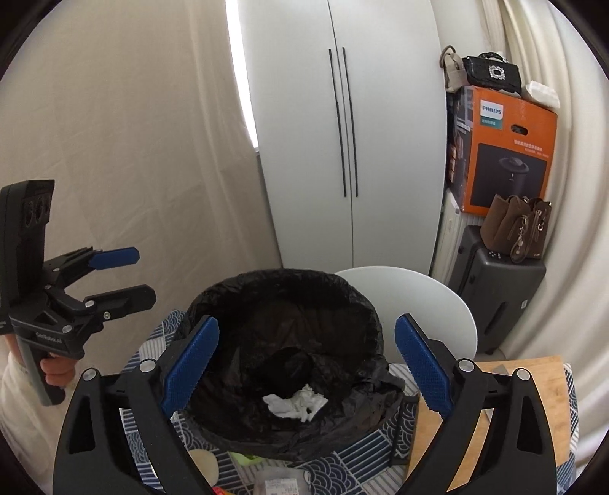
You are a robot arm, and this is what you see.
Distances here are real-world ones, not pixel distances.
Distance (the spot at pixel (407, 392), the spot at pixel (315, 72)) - 122.8 cm
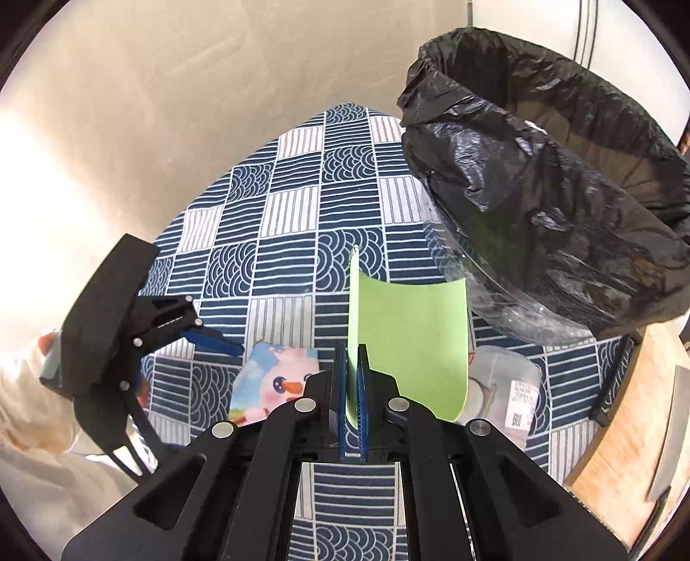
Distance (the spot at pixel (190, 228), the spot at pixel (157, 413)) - 26.7 cm
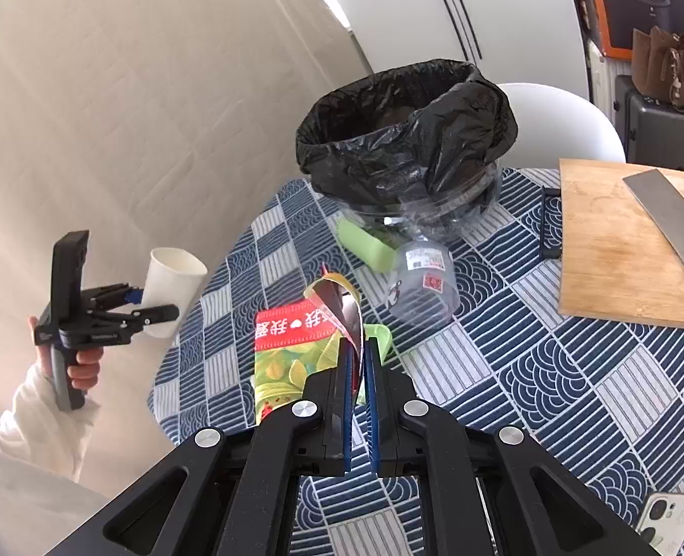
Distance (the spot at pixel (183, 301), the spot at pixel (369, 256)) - 22.4 cm
